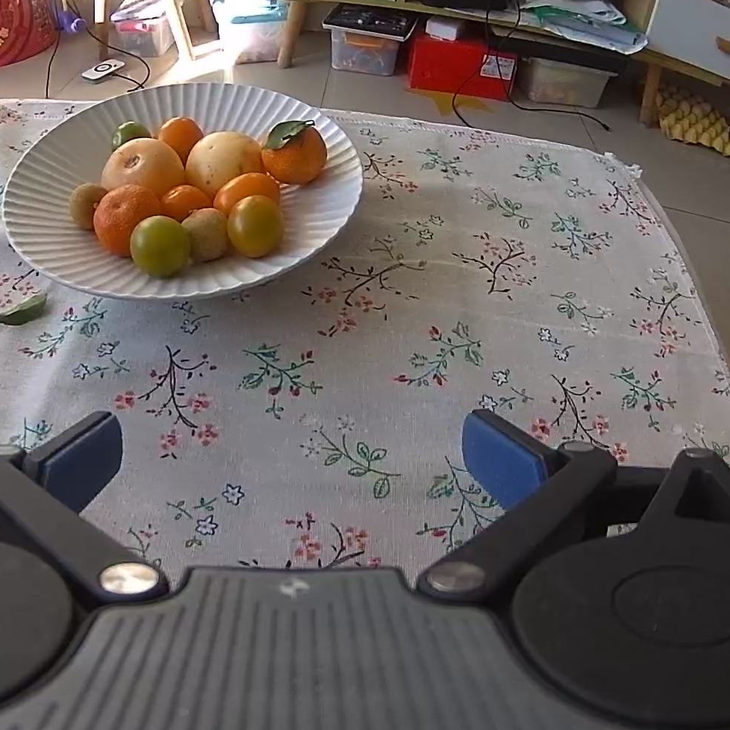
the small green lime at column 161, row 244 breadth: 2.9 centimeters.
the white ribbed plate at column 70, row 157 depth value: 33.5 centimeters.
